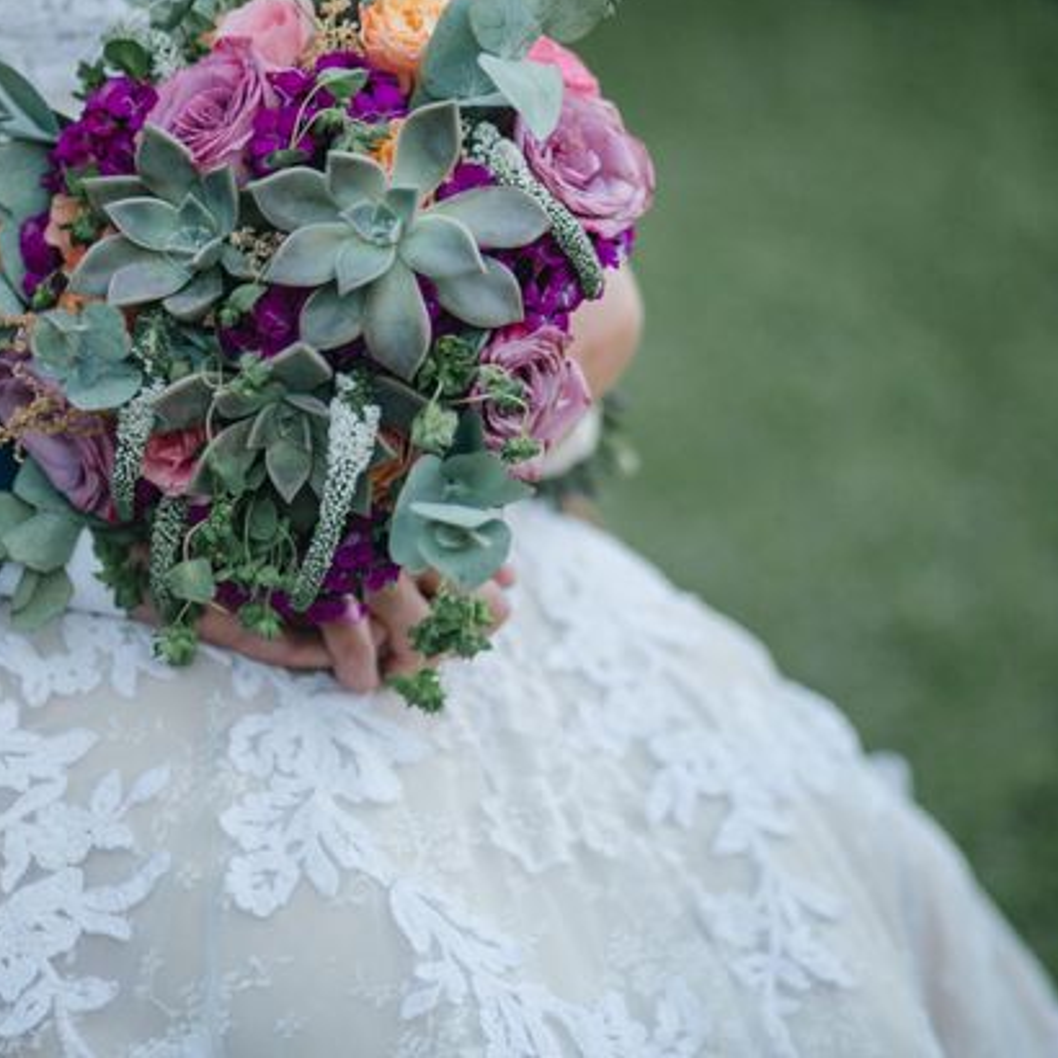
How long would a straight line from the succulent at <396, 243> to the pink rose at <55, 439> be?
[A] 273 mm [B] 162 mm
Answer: [B] 162 mm
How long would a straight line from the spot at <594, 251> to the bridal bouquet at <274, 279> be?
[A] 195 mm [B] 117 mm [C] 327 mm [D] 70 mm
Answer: [B] 117 mm
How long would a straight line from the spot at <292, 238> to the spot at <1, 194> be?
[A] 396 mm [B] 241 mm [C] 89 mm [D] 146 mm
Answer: [D] 146 mm
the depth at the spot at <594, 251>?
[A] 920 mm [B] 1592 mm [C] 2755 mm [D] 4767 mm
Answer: [A] 920 mm
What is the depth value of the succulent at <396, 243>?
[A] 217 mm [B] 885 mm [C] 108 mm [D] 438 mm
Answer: [B] 885 mm
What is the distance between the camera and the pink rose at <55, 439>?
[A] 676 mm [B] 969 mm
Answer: [B] 969 mm
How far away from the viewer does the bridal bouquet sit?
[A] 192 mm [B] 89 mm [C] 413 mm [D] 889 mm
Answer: [D] 889 mm
